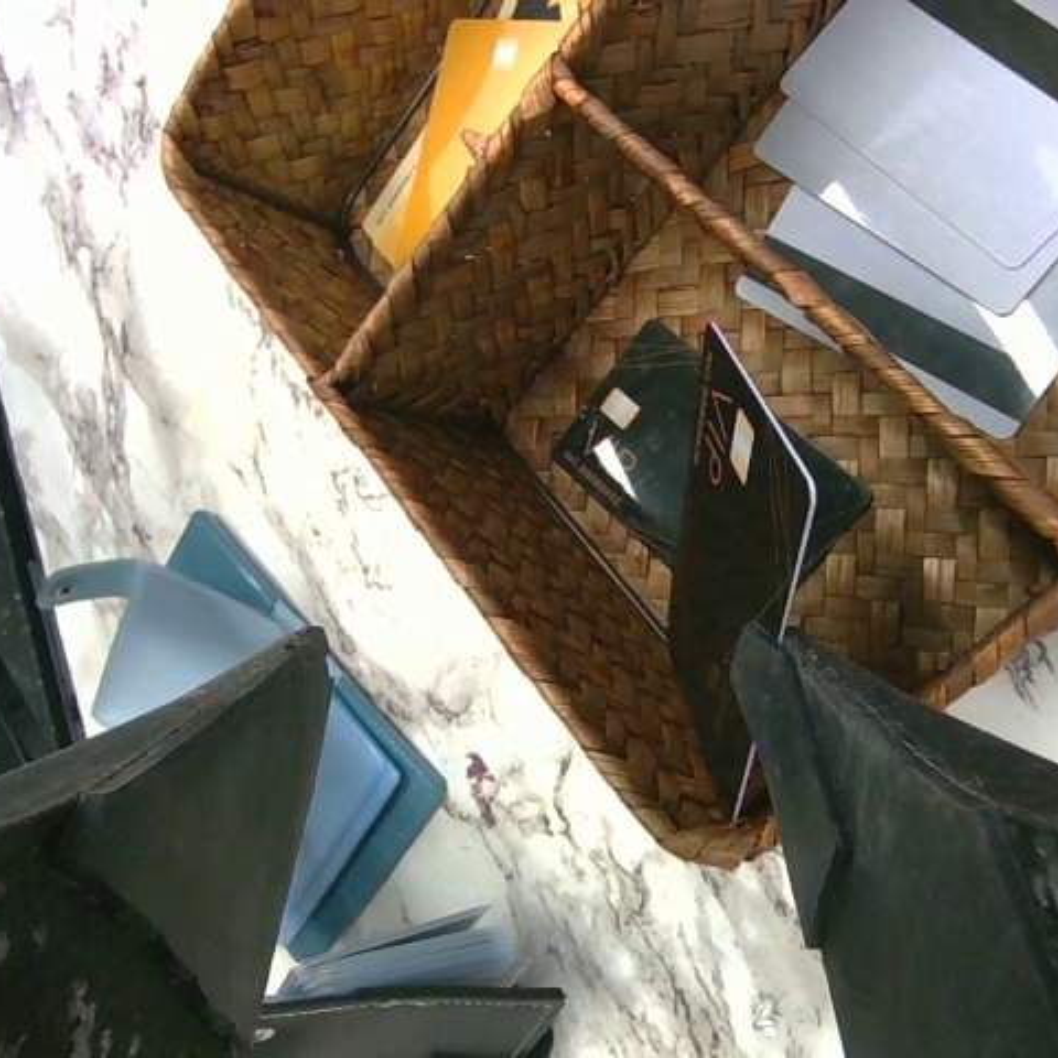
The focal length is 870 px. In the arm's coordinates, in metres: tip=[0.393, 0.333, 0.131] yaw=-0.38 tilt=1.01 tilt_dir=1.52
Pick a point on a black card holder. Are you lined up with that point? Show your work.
Black card holder: at (490, 1026)
Going straight down, the gripper lands at: (740, 622)
Gap right in the picture ~ -0.064 m
Gap up in the picture ~ -0.112 m
Picture right, in the arm's axes = (cos(yaw), sin(yaw)) = (cos(-0.38), sin(-0.38)) = (0.929, -0.371)
Picture up, in the arm's axes = (-sin(yaw), cos(yaw)) = (0.371, 0.929)
Move = gap right * picture right + gap up * picture up = -0.064 * (0.929, -0.371) + (-0.112) * (0.371, 0.929) = (-0.101, -0.080) m
New position = tip + move = (0.393, 0.333) + (-0.101, -0.080) = (0.292, 0.253) m
Length of the move = sqrt((-0.101)**2 + (-0.080)**2) = 0.129 m
Lined up (within 0.02 m)? 0.129 >= 0.02, so no
